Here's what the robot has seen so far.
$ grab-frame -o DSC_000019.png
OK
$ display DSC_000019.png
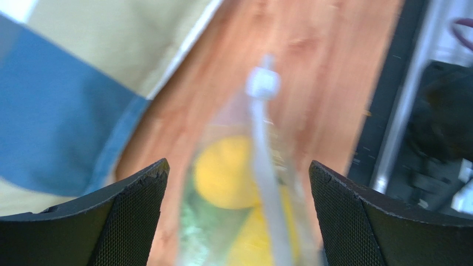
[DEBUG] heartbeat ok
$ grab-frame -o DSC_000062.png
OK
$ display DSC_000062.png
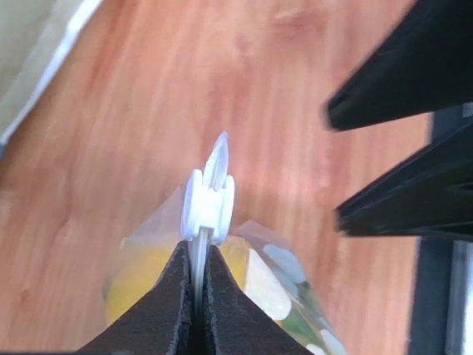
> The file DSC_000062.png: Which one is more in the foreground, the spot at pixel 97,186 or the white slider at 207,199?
Closer: the white slider at 207,199
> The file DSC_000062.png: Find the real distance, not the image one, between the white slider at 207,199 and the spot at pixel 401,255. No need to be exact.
I'd say 12 inches.
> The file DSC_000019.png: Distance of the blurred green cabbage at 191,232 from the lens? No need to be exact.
13 inches from the camera.
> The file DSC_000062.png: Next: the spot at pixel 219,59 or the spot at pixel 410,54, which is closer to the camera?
The spot at pixel 410,54.
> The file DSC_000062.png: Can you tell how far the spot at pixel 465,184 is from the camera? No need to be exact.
Estimated at 6 inches.
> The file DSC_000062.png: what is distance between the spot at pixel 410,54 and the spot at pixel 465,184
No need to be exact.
2 inches or so.
